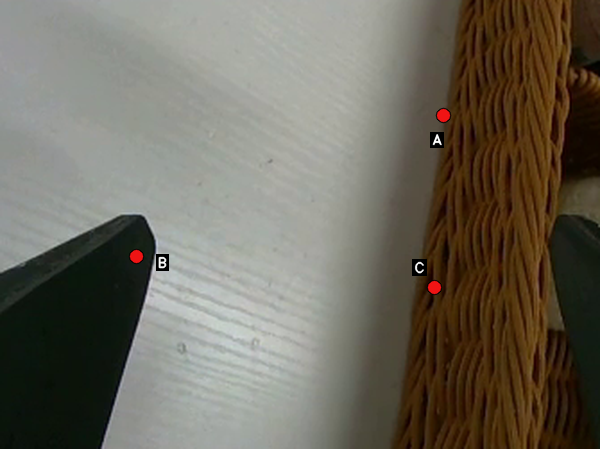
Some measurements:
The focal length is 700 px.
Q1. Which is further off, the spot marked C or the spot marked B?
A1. The spot marked C

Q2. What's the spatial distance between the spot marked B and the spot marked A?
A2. 183 mm

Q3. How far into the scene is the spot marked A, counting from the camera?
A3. 295 mm

